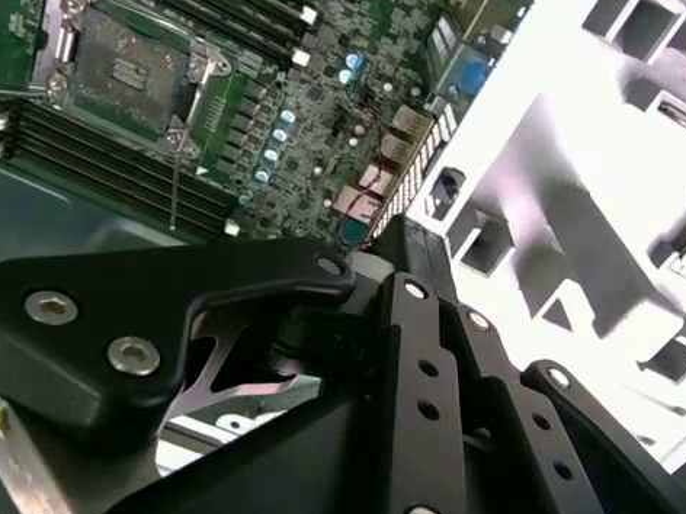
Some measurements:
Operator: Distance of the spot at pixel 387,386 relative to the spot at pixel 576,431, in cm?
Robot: 4.5
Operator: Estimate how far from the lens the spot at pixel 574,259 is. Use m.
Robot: 0.326
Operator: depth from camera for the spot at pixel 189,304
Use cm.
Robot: 8.9
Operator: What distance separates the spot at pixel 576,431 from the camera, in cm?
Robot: 10.7
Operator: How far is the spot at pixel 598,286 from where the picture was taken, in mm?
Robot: 287
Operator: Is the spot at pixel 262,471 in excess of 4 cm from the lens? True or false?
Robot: true
